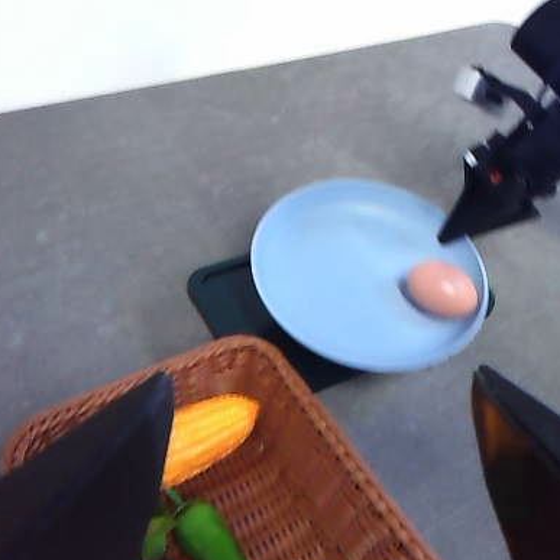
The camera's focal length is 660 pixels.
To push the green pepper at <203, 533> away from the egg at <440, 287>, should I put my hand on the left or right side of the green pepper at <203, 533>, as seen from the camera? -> Right
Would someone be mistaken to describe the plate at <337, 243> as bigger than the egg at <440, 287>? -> No
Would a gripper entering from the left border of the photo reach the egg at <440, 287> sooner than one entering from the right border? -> No
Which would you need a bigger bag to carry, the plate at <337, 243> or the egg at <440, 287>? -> The plate
